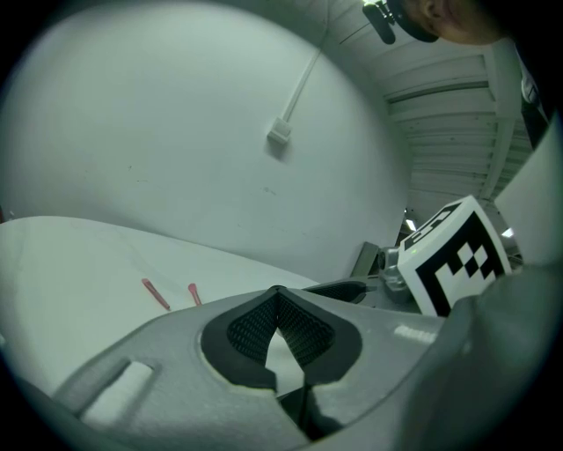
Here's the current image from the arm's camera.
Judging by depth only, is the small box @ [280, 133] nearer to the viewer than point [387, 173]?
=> yes
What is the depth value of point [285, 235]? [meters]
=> 0.682 m
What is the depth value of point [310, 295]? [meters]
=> 0.093 m
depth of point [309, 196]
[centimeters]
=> 69.4 cm
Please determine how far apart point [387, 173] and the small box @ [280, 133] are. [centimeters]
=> 119.5 cm
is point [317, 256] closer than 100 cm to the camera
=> yes
